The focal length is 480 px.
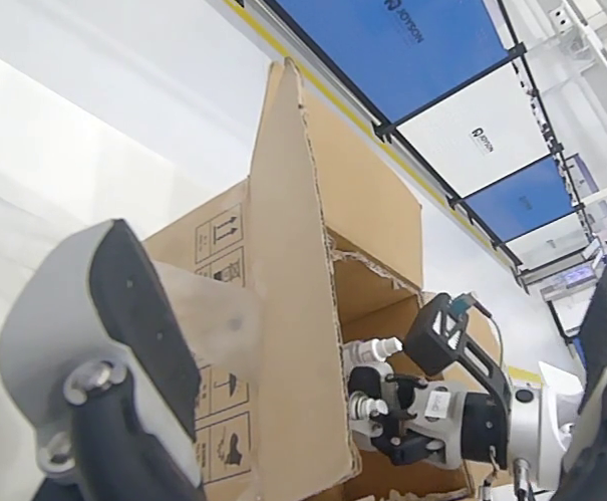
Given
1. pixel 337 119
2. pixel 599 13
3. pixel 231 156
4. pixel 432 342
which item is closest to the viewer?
pixel 432 342

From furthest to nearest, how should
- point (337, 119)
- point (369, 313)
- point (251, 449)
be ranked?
point (369, 313), point (337, 119), point (251, 449)

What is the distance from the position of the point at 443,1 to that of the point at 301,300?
276.5cm

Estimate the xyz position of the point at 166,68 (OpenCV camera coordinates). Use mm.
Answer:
(-471, -626, 1694)

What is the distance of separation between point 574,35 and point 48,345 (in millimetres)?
7673

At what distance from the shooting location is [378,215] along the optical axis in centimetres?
52.8

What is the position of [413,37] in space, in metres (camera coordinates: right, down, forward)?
(0.639, -1.249, 2.695)

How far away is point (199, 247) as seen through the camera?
36.7 cm

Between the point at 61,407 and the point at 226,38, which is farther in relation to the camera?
the point at 226,38

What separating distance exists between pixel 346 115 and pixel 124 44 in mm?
1619

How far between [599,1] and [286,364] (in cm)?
797.8

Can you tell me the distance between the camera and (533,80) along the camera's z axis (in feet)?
10.178

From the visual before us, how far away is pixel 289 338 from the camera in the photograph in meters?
0.255

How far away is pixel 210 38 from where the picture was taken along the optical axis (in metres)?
2.013

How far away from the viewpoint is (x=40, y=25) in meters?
1.322

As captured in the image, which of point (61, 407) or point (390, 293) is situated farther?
point (390, 293)

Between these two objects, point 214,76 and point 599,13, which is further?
point 599,13

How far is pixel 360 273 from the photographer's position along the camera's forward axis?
1.720ft

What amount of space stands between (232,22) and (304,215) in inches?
88.32

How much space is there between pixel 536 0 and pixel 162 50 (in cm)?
648.3

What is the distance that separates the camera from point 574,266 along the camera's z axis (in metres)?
5.095

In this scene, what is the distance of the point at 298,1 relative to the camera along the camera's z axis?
2438mm

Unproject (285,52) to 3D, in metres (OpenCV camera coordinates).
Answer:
(-0.096, -1.054, 2.543)
